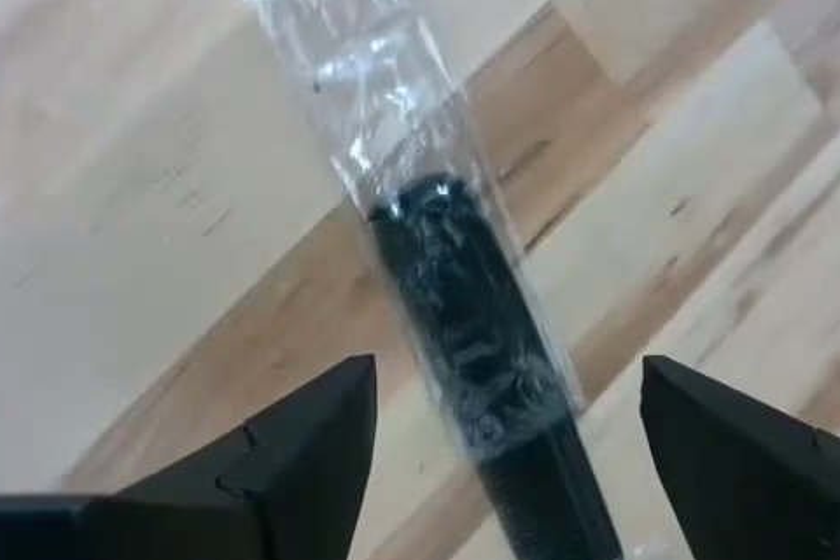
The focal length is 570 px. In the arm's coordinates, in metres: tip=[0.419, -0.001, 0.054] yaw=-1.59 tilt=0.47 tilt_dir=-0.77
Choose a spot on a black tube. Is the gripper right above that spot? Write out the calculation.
Black tube: at (501, 380)
Spot straight below the gripper: (448, 363)
Offset right in the picture ≈ 0.015 m
Offset up in the picture ≈ -0.005 m
Picture right, in the arm's axes = (cos(yaw), sin(yaw)) = (cos(-1.59), sin(-1.59)) = (-0.019, -1.000)
Picture up, in the arm's axes = (-sin(yaw), cos(yaw)) = (1.000, -0.019)
Move = offset right · picture right + offset up · picture up = 0.015 · (-0.019, -1.000) + (-0.005) · (1.000, -0.019) = (-0.005, -0.015) m
Goal = tip + move = (0.419, -0.001) + (-0.005, -0.015) = (0.414, -0.016) m
Distance to move = √((-0.005)² + (-0.015)²) = 0.016 m
Lined up (within 0.02 m)? 0.016 < 0.02, so yes
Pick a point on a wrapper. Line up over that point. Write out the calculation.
Wrapper: at (345, 28)
Spot straight below the gripper: (448, 363)
Offset right in the picture ≈ -0.027 m
Offset up in the picture ≈ 0.080 m
Picture right, in the arm's axes = (cos(yaw), sin(yaw)) = (cos(-1.59), sin(-1.59)) = (-0.019, -1.000)
Picture up, in the arm's axes = (-sin(yaw), cos(yaw)) = (1.000, -0.019)
Move = offset right · picture right + offset up · picture up = -0.027 · (-0.019, -1.000) + 0.080 · (1.000, -0.019) = (0.081, 0.025) m
Goal = tip + move = (0.419, -0.001) + (0.081, 0.025) = (0.500, 0.024) m
Distance to move = √(0.081² + 0.025²) = 0.085 m
Lined up already (within 0.02 m)? 0.085 ≥ 0.02, so no
